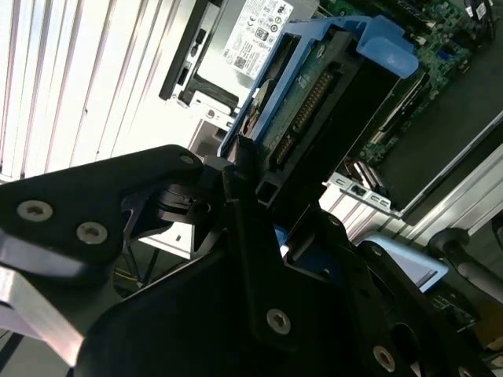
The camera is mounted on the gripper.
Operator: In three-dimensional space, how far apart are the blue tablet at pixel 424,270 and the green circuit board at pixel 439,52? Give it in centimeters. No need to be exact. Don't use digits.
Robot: forty-five centimetres
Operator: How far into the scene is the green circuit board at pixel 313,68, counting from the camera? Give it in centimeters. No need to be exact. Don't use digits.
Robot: thirteen centimetres
